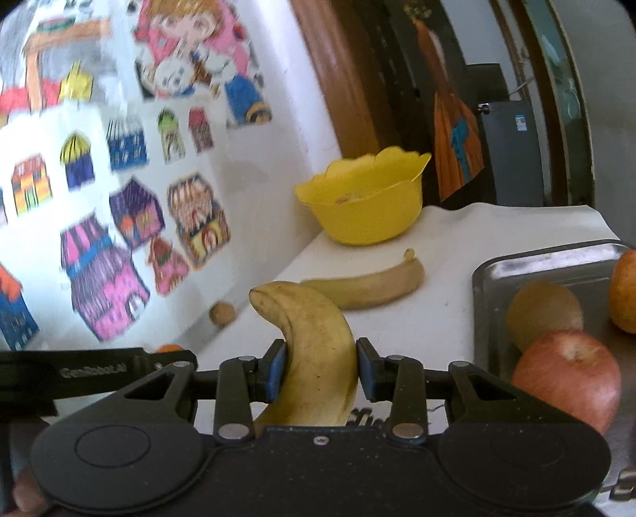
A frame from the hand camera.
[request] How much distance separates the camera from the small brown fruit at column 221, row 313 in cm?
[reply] 33.7 centimeters
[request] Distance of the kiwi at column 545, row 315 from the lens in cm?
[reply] 15.2 centimeters
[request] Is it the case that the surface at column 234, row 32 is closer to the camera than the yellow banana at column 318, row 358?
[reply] no
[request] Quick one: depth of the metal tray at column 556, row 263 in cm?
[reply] 24.0 centimeters
